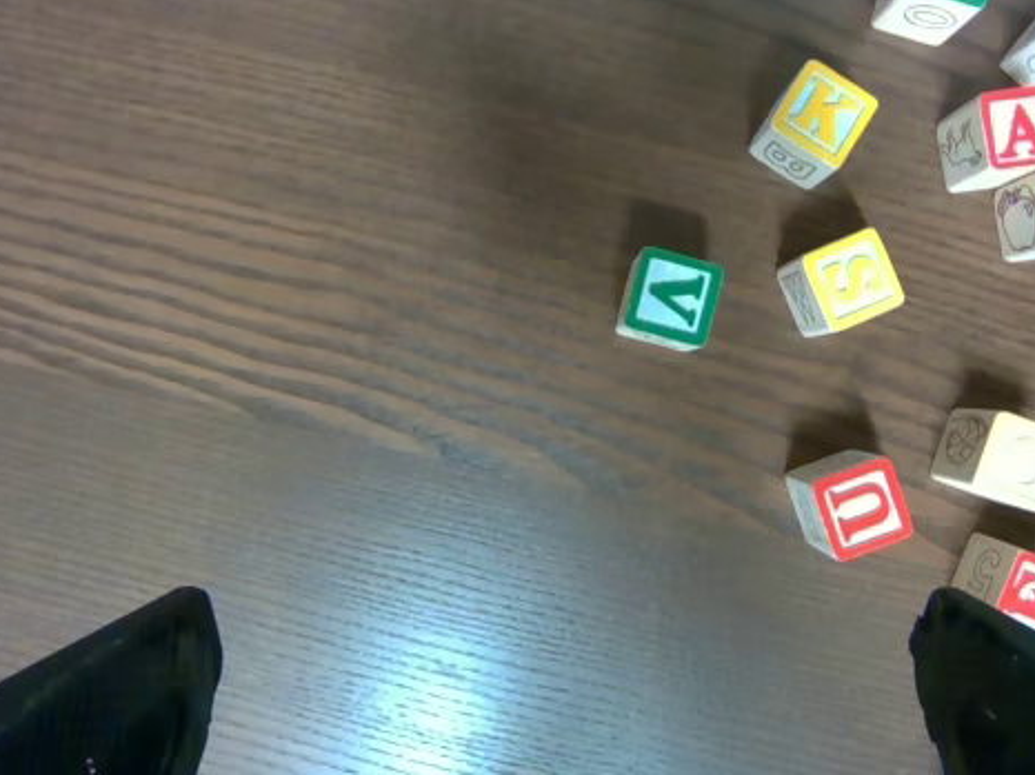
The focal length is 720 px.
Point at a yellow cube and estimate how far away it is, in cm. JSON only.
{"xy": [838, 283], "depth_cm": 25.8}
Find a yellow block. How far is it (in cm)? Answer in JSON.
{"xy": [825, 112], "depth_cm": 25.9}
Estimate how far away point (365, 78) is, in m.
0.288
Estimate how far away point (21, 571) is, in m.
0.283
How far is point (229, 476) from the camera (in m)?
0.284
